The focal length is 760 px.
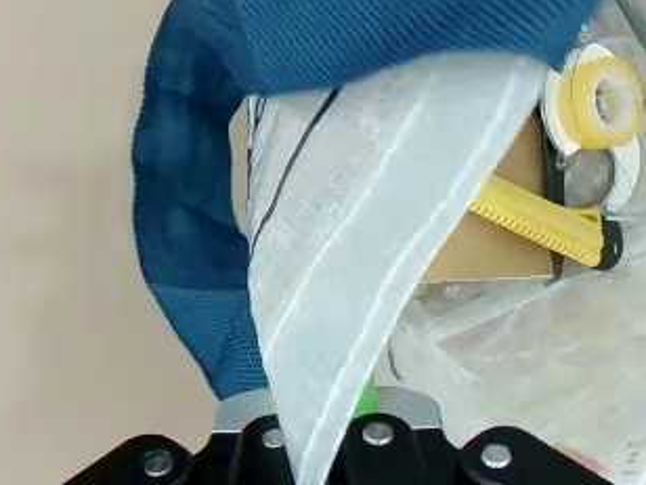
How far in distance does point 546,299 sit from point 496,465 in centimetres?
31.0

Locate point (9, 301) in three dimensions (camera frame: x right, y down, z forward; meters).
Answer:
(-0.165, 0.033, 0.380)

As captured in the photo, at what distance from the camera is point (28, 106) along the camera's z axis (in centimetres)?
37.3

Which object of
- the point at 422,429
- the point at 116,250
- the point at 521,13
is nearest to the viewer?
the point at 521,13

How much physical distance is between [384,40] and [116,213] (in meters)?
0.29

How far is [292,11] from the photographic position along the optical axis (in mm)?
117

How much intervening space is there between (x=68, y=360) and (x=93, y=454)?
0.05 m

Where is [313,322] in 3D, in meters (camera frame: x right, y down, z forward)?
(-0.001, 0.012, 0.116)

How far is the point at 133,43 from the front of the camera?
0.38m

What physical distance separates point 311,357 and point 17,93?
0.32 m

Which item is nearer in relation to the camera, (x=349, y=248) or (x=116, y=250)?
(x=349, y=248)

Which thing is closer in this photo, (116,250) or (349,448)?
(349,448)

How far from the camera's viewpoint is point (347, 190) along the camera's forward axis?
11.6 cm

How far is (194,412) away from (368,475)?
0.993 ft

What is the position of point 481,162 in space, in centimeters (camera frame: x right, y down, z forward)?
(2.2, -1.1, 10.6)

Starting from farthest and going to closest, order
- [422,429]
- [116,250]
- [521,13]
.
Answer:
1. [116,250]
2. [422,429]
3. [521,13]

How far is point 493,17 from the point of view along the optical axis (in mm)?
102

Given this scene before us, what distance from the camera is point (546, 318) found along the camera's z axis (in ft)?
1.31

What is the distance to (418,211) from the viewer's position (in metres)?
0.11

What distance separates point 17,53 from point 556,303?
31.8cm

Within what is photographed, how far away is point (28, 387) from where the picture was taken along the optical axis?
384 millimetres

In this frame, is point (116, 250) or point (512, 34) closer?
point (512, 34)

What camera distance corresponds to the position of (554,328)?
0.40 m
